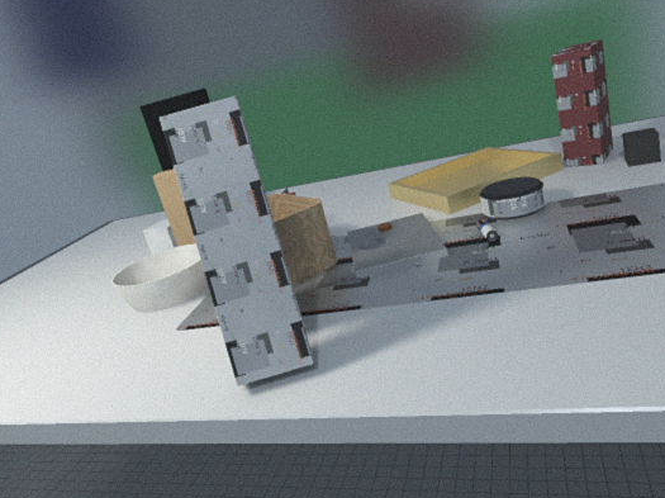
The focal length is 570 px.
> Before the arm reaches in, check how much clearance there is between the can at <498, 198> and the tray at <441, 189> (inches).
1.3 in
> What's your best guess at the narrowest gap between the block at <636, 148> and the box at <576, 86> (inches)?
1.1 in
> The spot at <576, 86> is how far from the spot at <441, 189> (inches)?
10.0 in
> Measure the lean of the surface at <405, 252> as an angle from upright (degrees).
88 deg
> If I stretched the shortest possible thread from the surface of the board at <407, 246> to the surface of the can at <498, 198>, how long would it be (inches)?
3.0 in
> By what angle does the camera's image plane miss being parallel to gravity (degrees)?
19 deg
